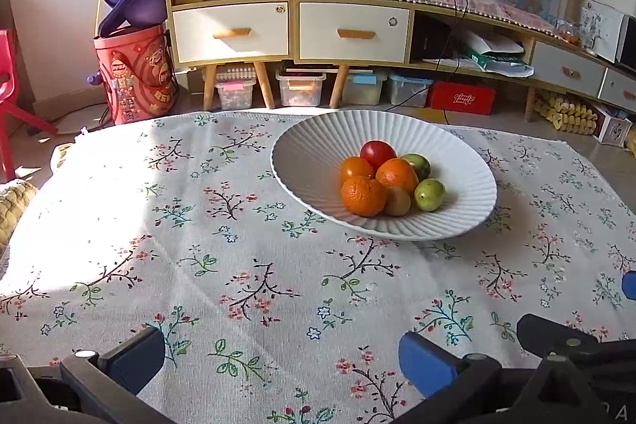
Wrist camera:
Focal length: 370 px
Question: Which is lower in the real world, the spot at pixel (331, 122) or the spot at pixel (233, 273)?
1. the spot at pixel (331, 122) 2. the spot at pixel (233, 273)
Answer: 2. the spot at pixel (233, 273)

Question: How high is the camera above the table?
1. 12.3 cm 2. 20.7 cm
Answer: 2. 20.7 cm

